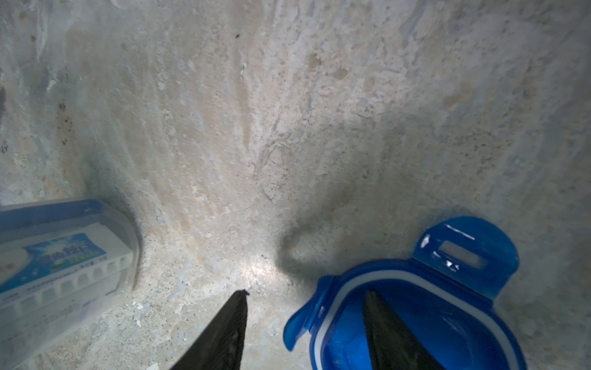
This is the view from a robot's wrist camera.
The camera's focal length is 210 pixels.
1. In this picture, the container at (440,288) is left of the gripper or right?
right
